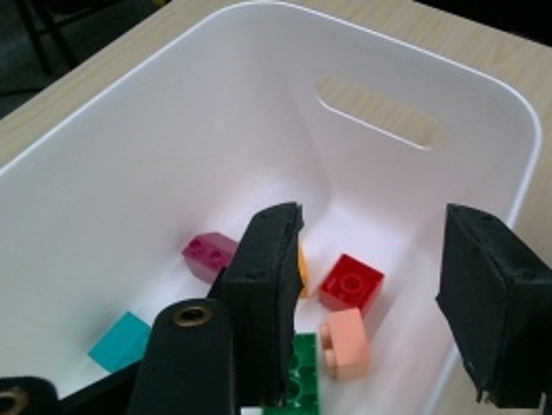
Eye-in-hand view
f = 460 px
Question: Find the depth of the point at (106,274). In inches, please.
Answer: 10.7 in from the camera.

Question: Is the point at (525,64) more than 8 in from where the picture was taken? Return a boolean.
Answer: true

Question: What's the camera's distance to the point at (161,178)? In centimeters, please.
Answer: 27.7 cm from the camera.

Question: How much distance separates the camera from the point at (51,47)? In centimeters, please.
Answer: Estimated at 160.0 cm.

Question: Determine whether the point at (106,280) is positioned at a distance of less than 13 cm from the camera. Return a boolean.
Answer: false

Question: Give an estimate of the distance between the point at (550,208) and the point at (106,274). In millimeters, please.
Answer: roughly 320 mm

